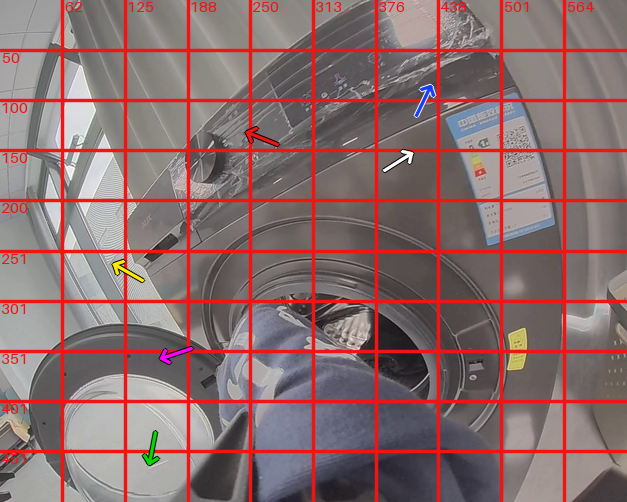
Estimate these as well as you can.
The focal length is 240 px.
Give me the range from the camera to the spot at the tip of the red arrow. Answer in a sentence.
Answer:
The depth of the spot at the tip of the red arrow is 23.0 cm.
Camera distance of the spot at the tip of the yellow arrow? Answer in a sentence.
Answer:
Looking through the camera, the spot at the tip of the yellow arrow is about 197.5 cm away.
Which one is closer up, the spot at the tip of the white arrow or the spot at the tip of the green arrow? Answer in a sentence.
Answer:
Of the spot at the tip of the white arrow and the spot at the tip of the green arrow, the camera is closer to the spot at the tip of the white arrow.
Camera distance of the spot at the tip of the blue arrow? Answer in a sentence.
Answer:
In camera coordinates, the spot at the tip of the blue arrow has a depth of 16.5 cm.
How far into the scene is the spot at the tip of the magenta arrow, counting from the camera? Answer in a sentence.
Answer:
Along the camera's viewing axis, the spot at the tip of the magenta arrow is 32.2 cm out.
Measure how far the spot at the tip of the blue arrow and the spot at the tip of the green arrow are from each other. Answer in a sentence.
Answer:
The real-world distance between the spot at the tip of the blue arrow and the spot at the tip of the green arrow is approximately 61.9 cm.
